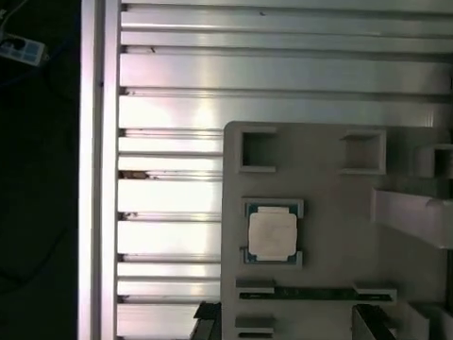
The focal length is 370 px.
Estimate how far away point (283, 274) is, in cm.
35.0
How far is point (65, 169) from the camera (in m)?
1.137
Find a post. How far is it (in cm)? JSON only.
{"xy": [427, 215], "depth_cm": 23.0}
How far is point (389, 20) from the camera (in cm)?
35.7
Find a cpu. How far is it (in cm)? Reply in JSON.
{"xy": [273, 233], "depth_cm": 33.5}
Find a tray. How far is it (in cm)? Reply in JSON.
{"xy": [342, 226], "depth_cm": 35.2}
